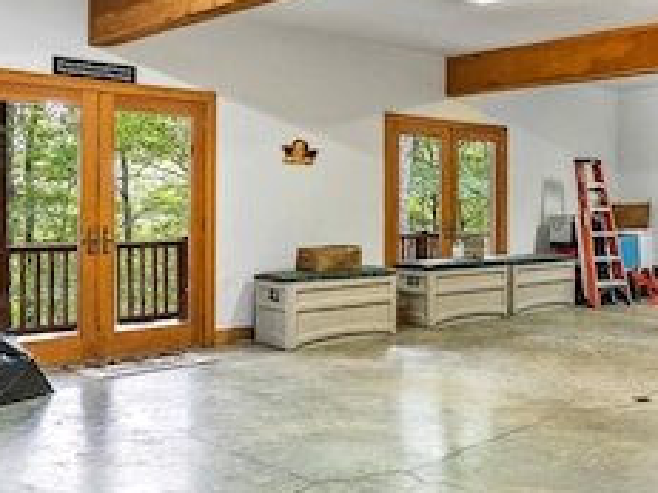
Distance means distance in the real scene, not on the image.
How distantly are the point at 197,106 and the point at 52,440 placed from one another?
136 inches

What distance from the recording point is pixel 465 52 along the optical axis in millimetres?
8784

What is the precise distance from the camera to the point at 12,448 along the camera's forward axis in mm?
4637

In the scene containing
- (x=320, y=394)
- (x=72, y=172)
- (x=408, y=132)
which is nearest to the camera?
(x=320, y=394)

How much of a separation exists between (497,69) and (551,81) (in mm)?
708

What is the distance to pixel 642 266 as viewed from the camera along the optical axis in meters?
10.6

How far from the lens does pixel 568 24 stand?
7.09 metres

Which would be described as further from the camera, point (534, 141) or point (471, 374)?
point (534, 141)

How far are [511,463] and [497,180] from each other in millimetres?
6360

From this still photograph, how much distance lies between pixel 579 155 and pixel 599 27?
12.5 feet

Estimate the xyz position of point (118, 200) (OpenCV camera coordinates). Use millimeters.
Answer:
(-1591, -380, 7041)

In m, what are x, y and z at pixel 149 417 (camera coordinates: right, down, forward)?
(-0.98, 0.98, 5.15)

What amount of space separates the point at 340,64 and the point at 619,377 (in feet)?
13.9

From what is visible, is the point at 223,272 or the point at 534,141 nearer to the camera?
the point at 223,272

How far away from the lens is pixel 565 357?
6.52 m

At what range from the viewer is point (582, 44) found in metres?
7.55

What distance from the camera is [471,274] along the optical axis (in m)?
8.63

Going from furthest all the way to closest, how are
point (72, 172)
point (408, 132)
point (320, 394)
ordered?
point (408, 132) → point (72, 172) → point (320, 394)

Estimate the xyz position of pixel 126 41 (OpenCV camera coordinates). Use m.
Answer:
(-1.41, -1.51, 6.41)

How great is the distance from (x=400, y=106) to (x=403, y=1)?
2258 millimetres

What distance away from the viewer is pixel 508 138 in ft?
32.6

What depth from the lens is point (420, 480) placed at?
3.76 meters
